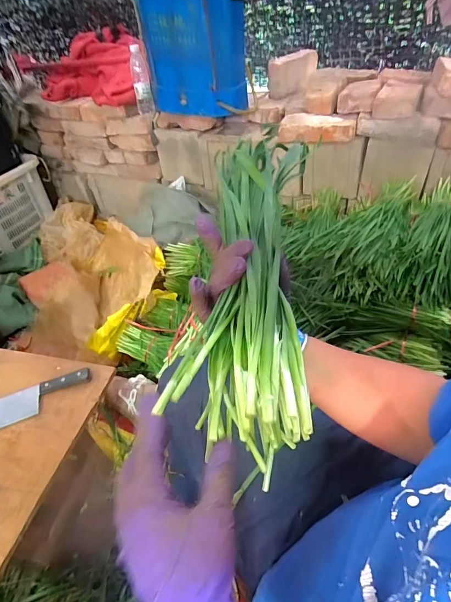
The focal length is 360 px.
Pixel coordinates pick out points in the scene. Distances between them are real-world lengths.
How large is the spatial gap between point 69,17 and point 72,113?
0.641 m

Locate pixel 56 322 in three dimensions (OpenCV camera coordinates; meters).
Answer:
(-0.556, 0.074, 1.208)

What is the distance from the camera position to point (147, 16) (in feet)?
4.329

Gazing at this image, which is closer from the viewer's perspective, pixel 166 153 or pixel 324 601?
pixel 324 601

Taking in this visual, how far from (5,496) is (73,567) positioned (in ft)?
0.912

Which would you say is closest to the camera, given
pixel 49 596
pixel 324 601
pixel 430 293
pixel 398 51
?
pixel 324 601

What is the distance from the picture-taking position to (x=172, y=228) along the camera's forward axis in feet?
4.414

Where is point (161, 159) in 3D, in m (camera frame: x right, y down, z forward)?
(-0.264, -0.591, 1.560)

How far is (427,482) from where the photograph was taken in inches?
8.41

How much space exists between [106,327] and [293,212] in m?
0.759

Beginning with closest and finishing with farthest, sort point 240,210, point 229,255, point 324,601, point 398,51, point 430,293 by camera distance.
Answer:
point 324,601
point 229,255
point 240,210
point 430,293
point 398,51

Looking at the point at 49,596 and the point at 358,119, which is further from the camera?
the point at 358,119

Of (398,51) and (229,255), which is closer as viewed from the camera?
(229,255)

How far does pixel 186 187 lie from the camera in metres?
1.508

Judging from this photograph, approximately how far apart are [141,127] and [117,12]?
0.670 m

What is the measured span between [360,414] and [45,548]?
70.5cm

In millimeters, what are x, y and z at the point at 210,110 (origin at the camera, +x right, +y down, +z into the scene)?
(-50, -695, 1361)

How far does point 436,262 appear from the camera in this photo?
35.17 inches

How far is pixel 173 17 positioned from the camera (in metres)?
1.258

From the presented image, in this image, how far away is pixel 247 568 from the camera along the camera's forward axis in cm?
37.4

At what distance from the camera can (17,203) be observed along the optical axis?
1.629 meters

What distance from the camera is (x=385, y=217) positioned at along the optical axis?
1.018 metres

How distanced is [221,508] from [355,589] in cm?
10.0
